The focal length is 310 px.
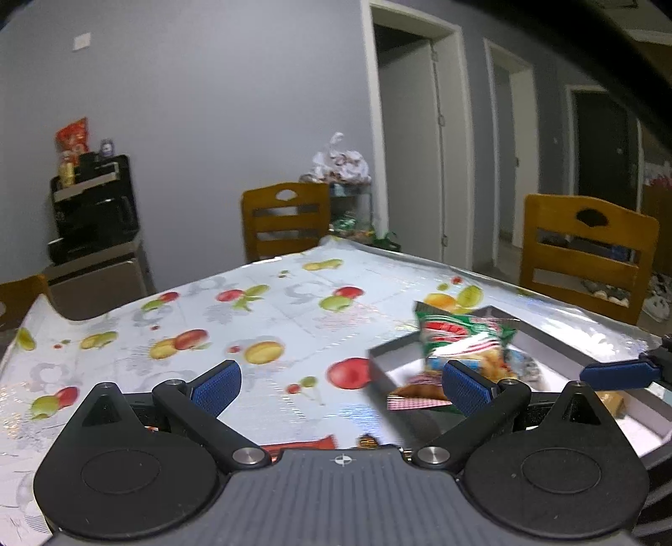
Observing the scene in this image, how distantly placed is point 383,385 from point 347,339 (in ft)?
0.426

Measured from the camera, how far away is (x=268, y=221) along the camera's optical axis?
144.4 centimetres

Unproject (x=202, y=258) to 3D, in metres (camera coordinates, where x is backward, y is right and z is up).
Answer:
(-1.396, -0.677, 0.133)

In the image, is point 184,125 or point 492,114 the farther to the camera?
point 492,114

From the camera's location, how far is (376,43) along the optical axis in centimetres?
218.3

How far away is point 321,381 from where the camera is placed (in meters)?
0.344

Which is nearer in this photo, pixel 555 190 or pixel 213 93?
pixel 213 93

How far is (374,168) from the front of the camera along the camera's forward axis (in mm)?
1742

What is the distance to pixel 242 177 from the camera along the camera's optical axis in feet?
4.516

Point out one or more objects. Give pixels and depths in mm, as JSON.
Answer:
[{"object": "fruit-print tablecloth", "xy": [252, 319], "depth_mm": 489}, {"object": "box", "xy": [550, 342], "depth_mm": 304}]

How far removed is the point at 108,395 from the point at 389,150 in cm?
293.0

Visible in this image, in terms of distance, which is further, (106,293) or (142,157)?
(142,157)

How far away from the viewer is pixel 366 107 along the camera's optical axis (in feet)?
5.225

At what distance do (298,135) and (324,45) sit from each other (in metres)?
0.573

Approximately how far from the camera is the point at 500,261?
108.46 inches

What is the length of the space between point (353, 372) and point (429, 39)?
9.004ft

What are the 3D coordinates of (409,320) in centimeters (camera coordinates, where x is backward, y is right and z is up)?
(-45.0, 9.5, -4.9)

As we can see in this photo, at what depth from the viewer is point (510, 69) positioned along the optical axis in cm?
238.7
